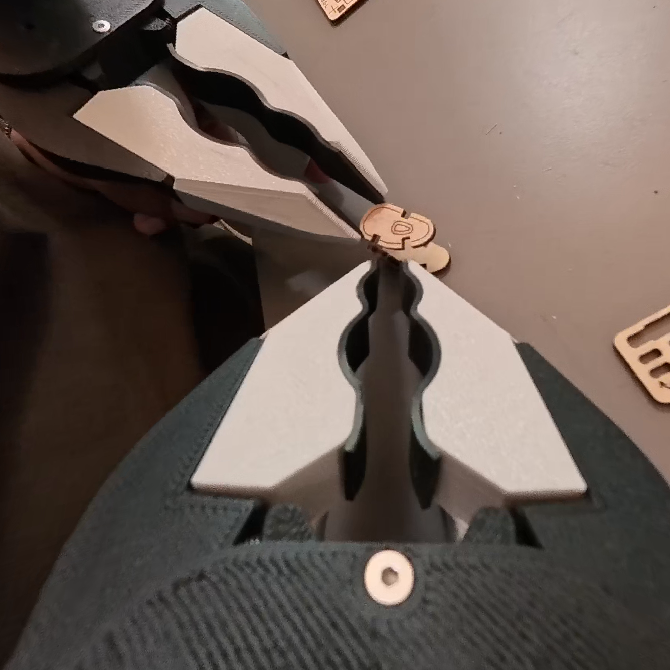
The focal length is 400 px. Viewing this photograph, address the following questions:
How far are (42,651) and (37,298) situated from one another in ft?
0.556

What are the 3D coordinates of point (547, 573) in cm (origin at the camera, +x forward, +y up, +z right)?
(5.0, -3.0, 2.7)

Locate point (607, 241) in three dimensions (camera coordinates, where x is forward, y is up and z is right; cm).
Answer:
(11.9, 3.1, 9.0)

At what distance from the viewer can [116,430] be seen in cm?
18.6

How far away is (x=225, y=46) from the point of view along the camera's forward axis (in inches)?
5.81

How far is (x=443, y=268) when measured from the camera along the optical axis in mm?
147

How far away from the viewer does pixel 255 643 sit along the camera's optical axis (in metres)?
0.050

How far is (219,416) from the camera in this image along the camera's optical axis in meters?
0.081

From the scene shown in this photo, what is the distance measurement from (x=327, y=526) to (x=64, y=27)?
19.7 centimetres

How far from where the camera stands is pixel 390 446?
0.486 feet

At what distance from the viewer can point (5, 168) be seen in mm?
213

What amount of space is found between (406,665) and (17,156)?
0.269 metres

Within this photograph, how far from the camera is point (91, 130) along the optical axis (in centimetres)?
14.2

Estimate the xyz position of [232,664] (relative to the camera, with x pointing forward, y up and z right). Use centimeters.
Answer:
(4.8, -3.5, -1.0)

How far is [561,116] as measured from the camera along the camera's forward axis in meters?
0.133
